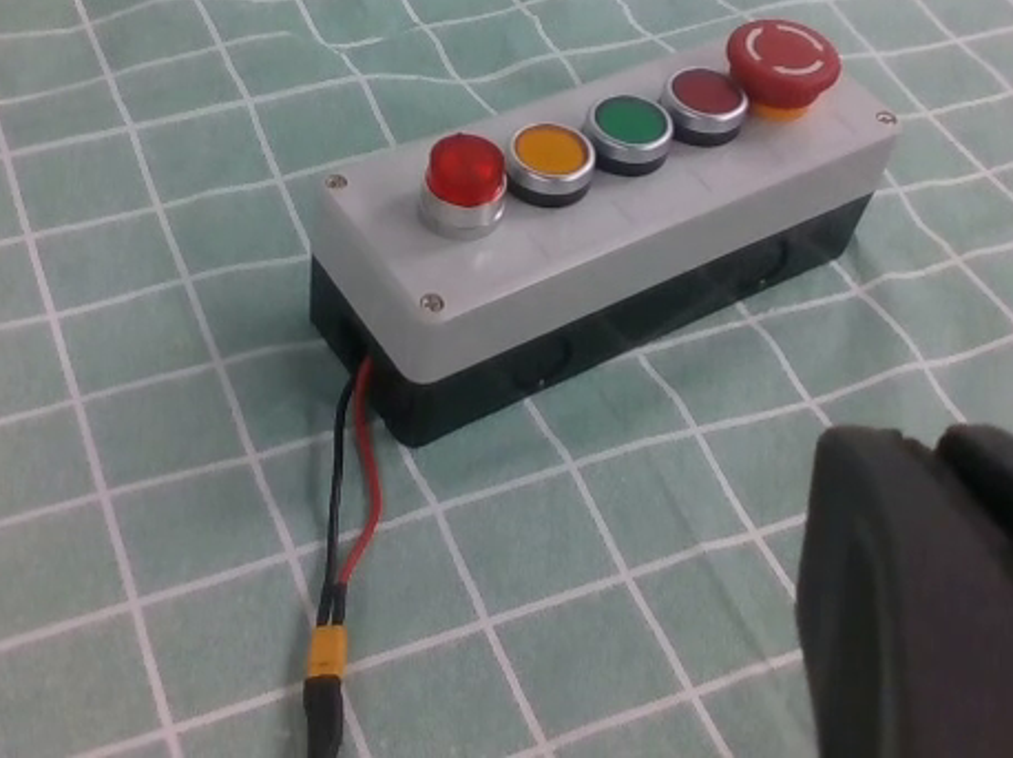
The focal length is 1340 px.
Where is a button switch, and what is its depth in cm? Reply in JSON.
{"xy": [706, 104], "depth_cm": 45.0}
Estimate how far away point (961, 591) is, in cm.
8.7
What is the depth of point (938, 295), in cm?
49.7
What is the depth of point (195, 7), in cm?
58.1
